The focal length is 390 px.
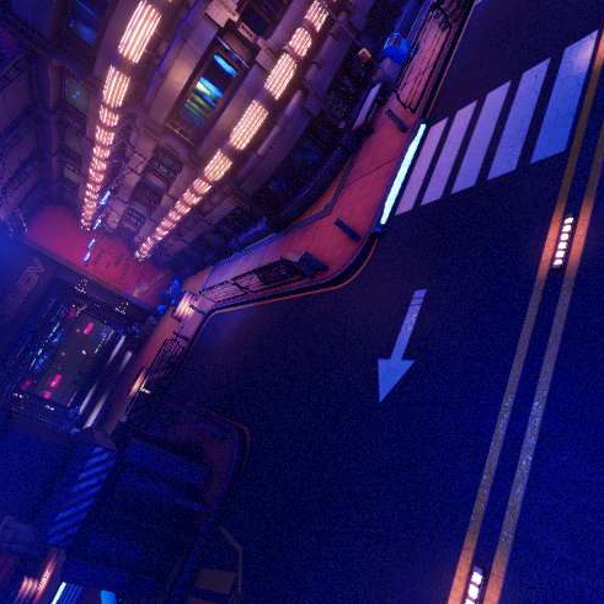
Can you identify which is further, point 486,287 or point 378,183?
point 378,183

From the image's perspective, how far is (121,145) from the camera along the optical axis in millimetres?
20726

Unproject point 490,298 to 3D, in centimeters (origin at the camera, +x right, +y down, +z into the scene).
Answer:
(371, -5, 790)

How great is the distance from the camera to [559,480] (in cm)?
528

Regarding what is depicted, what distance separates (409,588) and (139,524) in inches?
338

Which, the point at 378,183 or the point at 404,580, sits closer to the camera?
the point at 404,580

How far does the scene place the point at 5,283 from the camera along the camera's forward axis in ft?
104

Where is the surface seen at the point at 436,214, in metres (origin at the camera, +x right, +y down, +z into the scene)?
(3.61, -2.32, 10.89)

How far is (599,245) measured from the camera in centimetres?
673

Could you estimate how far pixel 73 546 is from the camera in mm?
10910

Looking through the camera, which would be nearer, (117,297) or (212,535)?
(212,535)

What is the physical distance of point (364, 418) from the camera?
345 inches

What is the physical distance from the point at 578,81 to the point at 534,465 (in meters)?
8.68

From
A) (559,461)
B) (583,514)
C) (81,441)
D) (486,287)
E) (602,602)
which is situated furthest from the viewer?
(81,441)

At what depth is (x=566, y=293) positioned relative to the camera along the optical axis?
6711 mm

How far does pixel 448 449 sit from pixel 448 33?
54.9ft

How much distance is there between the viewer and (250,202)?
1952 cm

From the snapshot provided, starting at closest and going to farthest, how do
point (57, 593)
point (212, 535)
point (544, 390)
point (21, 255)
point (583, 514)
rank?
point (583, 514) < point (544, 390) < point (212, 535) < point (57, 593) < point (21, 255)

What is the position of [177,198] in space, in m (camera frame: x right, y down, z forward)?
(-7.03, -5.75, 22.43)

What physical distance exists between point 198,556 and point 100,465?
3989 mm

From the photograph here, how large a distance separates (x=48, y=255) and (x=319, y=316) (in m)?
28.5

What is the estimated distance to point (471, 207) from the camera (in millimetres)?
9878

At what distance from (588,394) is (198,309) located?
68.6ft
